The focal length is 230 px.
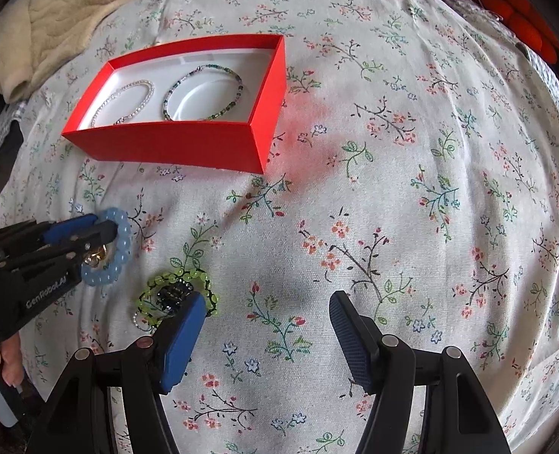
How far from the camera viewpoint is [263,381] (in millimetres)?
125

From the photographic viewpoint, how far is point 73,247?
0.111m

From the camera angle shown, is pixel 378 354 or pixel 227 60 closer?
pixel 378 354

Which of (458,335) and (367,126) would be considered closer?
(458,335)

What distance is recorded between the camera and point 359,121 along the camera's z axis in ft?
0.534

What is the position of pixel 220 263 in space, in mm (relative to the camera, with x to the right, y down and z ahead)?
(-38, 24, 147)

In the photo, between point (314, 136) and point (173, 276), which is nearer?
point (173, 276)

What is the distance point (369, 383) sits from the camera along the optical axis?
0.059 meters

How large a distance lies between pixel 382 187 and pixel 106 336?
9.53 inches

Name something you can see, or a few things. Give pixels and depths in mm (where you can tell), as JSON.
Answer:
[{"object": "floral bedsheet", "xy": [389, 207], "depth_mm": 143}, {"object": "beige blanket", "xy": [44, 24]}]

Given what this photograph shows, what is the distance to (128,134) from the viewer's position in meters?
0.126

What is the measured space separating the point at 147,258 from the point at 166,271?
0.064ft

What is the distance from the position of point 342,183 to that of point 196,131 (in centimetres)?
9.5

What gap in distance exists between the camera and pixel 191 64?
149 mm

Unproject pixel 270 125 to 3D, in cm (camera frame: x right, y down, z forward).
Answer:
(-0.6, -6.9, 14.8)

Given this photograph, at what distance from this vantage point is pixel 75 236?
0.382 ft

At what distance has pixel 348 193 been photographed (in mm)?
144

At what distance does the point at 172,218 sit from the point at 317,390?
15.3 centimetres
